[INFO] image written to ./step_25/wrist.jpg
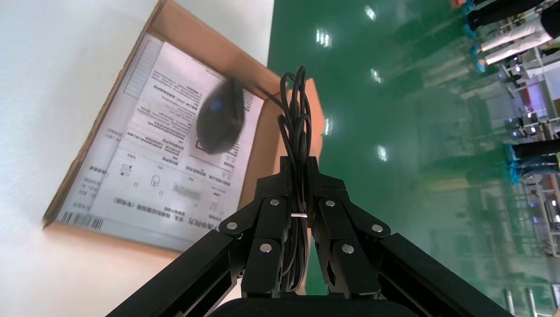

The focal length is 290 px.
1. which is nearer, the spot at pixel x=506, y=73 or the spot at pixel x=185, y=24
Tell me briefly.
The spot at pixel x=185, y=24, it seems.
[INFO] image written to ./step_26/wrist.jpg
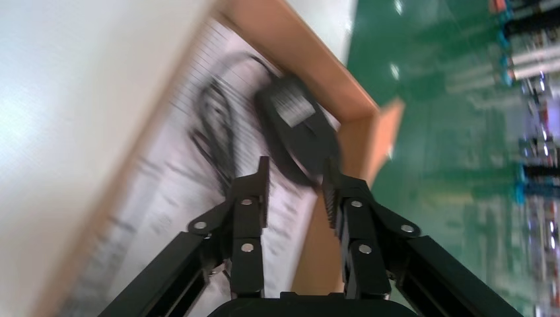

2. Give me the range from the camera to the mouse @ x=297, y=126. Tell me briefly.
Depth: 225 mm.
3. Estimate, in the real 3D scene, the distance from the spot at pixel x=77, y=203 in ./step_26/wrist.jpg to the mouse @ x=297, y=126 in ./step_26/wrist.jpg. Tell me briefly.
Around 149 mm.
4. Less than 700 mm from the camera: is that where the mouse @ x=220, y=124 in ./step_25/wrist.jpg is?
Yes.
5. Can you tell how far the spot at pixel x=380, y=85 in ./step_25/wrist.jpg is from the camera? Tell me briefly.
Somewhere near 1944 mm.
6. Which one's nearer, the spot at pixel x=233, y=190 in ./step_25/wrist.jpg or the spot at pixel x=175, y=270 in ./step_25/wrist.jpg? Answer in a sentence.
It's the spot at pixel x=175, y=270 in ./step_25/wrist.jpg.
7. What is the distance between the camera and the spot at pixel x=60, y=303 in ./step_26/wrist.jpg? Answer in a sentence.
It's 141 mm away.
